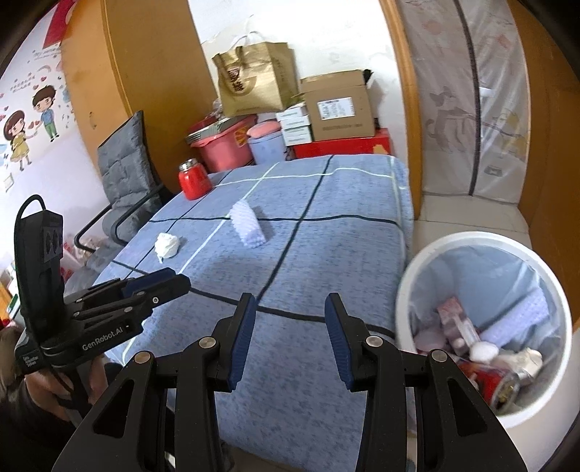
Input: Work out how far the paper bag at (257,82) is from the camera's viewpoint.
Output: approx. 68.0 cm
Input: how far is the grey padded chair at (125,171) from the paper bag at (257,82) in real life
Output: approx. 59.0 cm
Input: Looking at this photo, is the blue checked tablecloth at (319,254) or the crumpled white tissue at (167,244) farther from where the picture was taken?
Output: the crumpled white tissue
